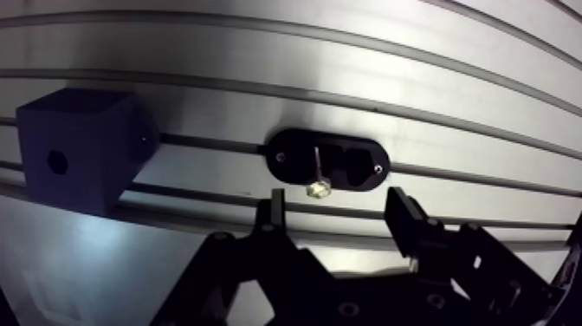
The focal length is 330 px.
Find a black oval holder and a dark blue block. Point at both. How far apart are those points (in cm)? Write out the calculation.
Black oval holder: at (327, 162), depth ≈ 26.4 cm
Dark blue block: at (76, 156), depth ≈ 19.6 cm
Gap in the image plane ≈ 17.6 cm
Depth gap = 26.4 − 19.6 = 6.8 cm
Straight-line distance = √(gap in the image plane² + depth gap²) = √(17.6² + 6.8²) = 18.9 cm
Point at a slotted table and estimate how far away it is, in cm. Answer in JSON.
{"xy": [259, 53], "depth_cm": 24.0}
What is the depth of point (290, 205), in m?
0.298
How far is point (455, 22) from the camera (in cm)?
22.9
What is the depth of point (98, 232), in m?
0.290
